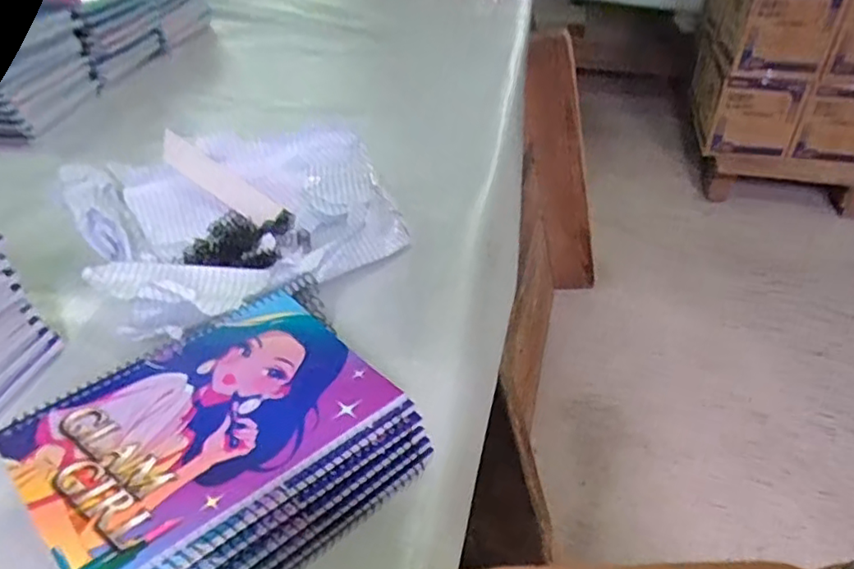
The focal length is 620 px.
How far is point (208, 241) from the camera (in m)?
0.54
